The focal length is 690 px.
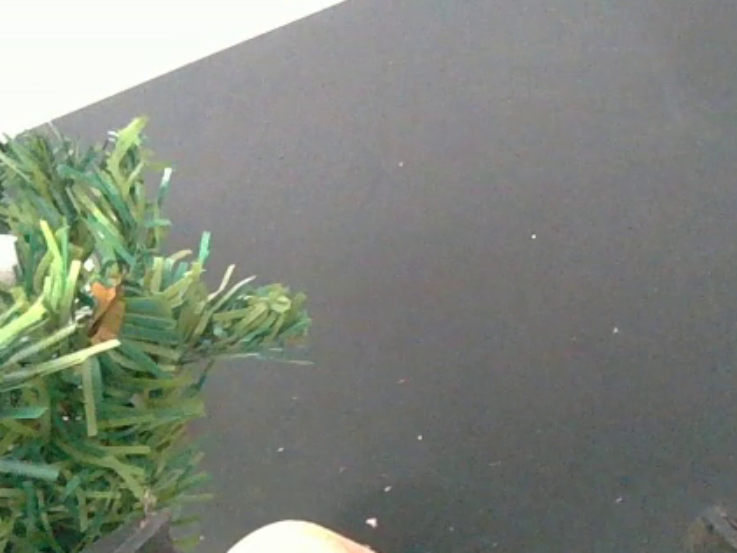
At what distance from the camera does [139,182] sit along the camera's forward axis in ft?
0.630

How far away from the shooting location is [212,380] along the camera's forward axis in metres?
0.457

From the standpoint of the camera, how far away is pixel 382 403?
37.7 centimetres

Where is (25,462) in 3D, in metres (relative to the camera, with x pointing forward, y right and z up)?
(0.122, -0.060, -0.033)

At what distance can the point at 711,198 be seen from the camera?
13.40 inches

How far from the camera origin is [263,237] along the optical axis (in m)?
0.512

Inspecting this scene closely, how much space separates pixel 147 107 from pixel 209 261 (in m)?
0.278

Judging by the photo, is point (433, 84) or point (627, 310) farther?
point (433, 84)

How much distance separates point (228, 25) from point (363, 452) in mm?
489

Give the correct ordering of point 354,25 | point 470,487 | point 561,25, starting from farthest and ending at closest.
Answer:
point 354,25
point 561,25
point 470,487

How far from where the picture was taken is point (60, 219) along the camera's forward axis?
19.5 cm

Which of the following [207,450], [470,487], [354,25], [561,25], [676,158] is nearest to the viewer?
[470,487]

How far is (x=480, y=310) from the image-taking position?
376 mm

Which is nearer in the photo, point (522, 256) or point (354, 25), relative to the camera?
point (522, 256)

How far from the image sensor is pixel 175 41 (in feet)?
2.362

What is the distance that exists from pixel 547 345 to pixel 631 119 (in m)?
0.151

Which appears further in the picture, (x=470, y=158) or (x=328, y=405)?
(x=470, y=158)

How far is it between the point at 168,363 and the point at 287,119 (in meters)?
0.467

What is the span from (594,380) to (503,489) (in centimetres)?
6.8

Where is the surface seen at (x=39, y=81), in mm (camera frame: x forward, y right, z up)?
(802, -368, 218)

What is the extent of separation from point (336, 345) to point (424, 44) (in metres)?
0.263

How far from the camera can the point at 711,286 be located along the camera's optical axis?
31.5 cm

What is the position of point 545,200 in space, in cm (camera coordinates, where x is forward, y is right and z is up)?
(39.6, 10.3, 4.4)
